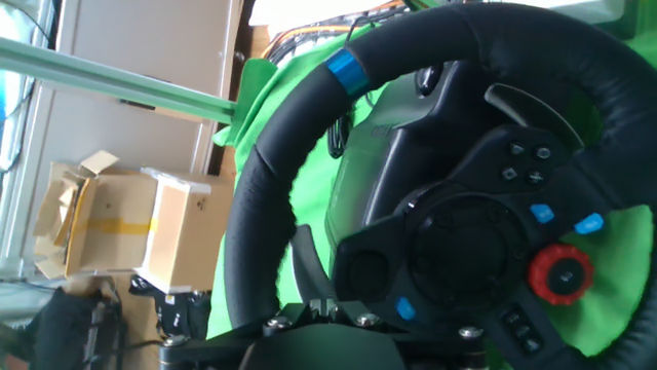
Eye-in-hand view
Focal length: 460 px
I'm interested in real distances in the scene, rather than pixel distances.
Query: How far from point x=273, y=115 is point x=99, y=15?
Result: I'd say 1.73 m.
Query: At what distance from the camera does point x=150, y=177 appear?
Result: Depth: 1.81 m.
Query: please estimate depth for point x=204, y=236
Result: I'd say 1.74 m.
Query: If I'm looking through this camera, how far away is point x=99, y=15?
Result: 1.67 m.
Query: Please report the distance between the lens and point x=390, y=202.
Result: The camera is 0.32 m from point x=390, y=202.
Query: How far back from the lens is point x=467, y=265?
Result: That's 0.27 m.
Query: Find the depth of point x=273, y=115.
Result: It's roughly 0.24 m from the lens.
